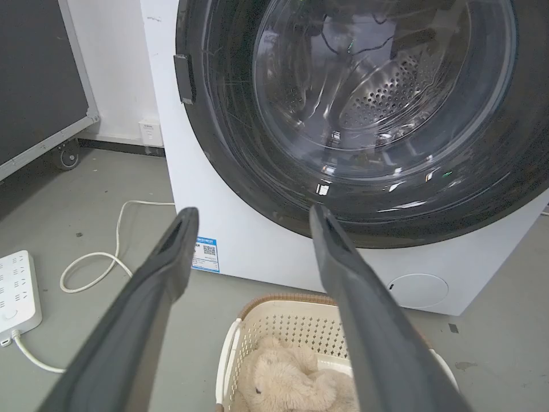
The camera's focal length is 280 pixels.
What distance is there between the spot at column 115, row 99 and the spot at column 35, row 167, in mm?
441 millimeters
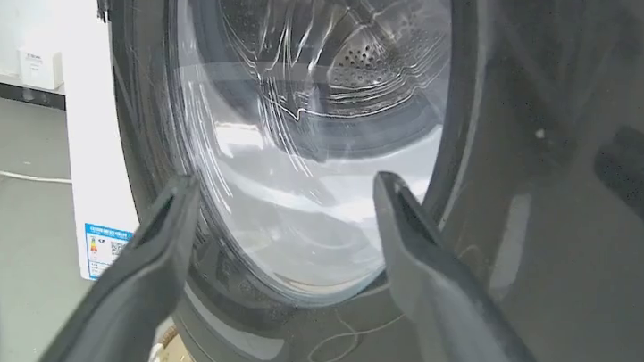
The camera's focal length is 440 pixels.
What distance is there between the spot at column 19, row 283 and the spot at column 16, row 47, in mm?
687 millimeters
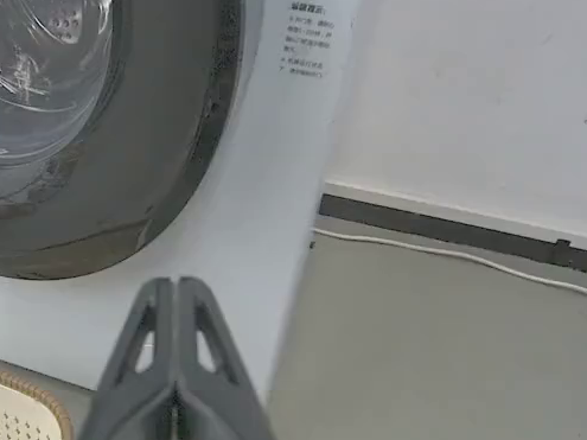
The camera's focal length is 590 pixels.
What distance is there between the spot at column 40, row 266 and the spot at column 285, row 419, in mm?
382 millimeters
